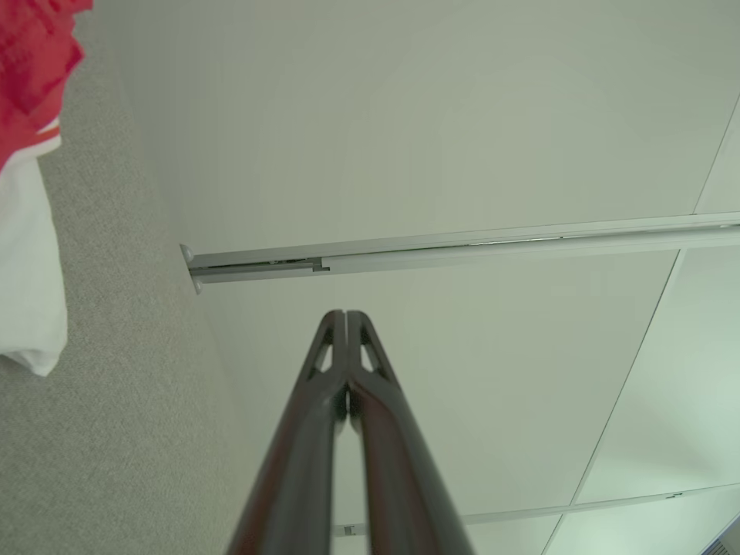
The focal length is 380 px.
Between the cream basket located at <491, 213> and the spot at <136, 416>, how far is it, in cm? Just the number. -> not in this picture
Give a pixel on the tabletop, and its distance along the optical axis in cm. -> <92, 431>, 20.6 cm
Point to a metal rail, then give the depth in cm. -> <477, 247>, 76.9 cm
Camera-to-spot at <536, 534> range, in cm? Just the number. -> 129.8
